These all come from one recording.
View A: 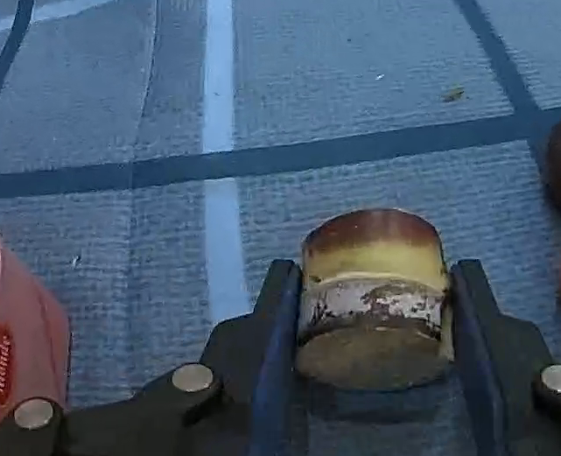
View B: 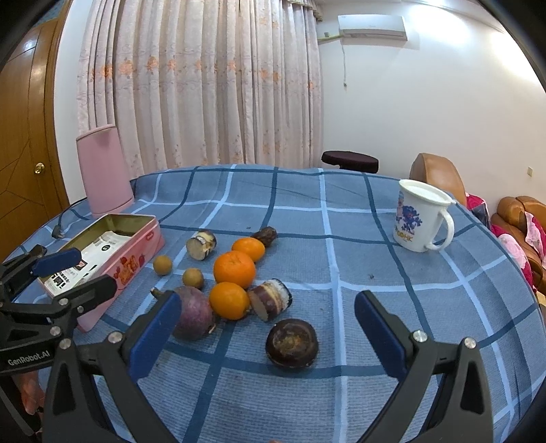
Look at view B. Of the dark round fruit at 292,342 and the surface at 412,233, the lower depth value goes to the dark round fruit at 292,342.
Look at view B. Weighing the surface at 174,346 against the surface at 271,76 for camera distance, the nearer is the surface at 174,346.
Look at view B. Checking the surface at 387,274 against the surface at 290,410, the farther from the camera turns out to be the surface at 387,274.
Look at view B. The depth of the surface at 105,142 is 35.4 centimeters.
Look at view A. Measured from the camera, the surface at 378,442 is 11.9 centimeters away.
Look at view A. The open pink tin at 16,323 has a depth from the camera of 11.2 centimeters.
